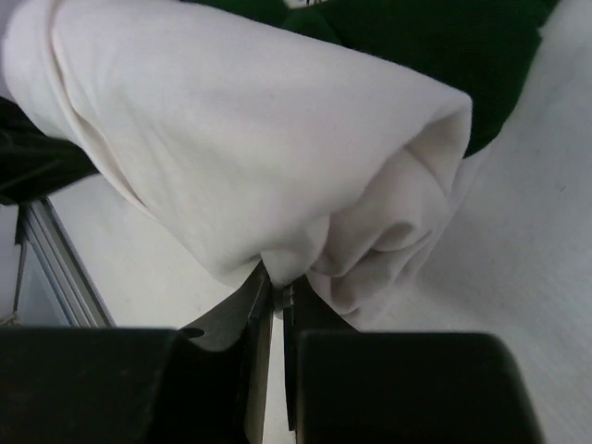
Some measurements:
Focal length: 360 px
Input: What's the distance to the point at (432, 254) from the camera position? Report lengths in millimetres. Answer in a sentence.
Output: The point at (432, 254) lies at roughly 169 millimetres from the camera.
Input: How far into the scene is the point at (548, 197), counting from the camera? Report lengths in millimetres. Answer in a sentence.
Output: Judging by eye, the point at (548, 197) is 138 millimetres from the camera.
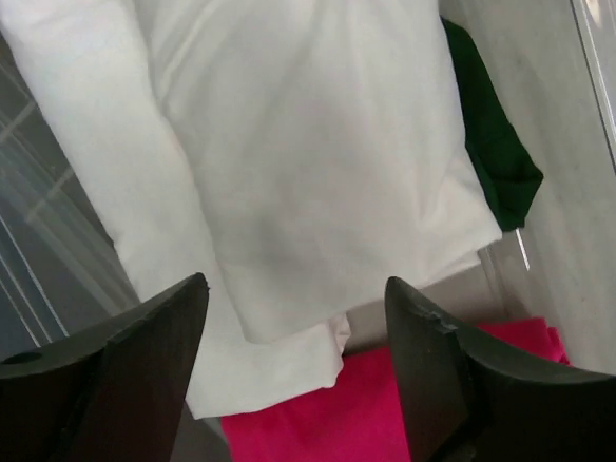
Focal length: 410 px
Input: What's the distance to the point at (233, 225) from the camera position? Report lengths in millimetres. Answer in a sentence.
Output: The point at (233, 225) lies at roughly 210 millimetres from the camera.
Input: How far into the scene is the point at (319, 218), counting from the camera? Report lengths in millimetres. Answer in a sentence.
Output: Judging by eye, the point at (319, 218) is 203 millimetres from the camera.
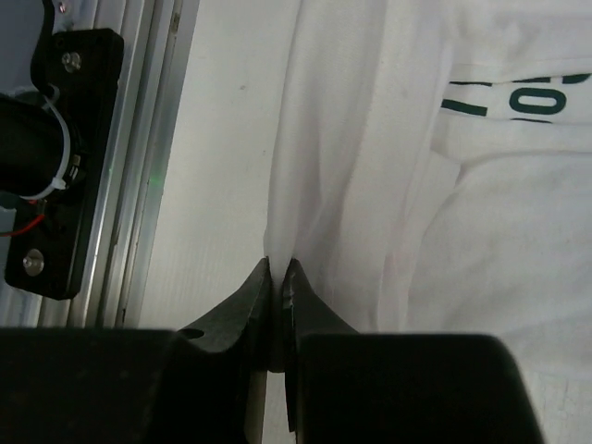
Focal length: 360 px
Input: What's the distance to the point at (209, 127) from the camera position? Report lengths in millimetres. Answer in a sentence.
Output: The point at (209, 127) lies at roughly 230 millimetres from the camera.
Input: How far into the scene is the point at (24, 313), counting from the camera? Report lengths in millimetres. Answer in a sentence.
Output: Judging by eye, the point at (24, 313) is 275 millimetres from the camera.
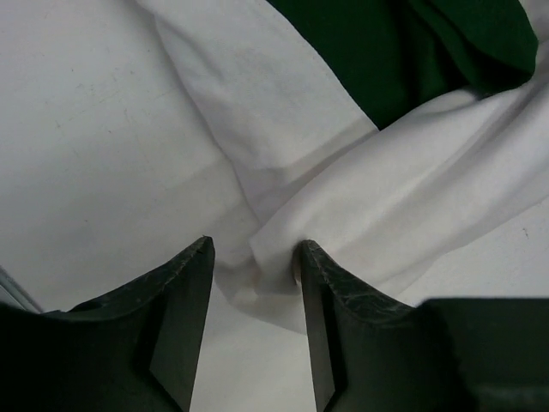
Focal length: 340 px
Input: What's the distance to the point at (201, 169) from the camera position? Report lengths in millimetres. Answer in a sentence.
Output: The point at (201, 169) lies at roughly 190 millimetres from the camera.
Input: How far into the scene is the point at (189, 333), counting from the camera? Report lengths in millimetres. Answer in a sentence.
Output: Judging by eye, the point at (189, 333) is 110 millimetres from the camera.
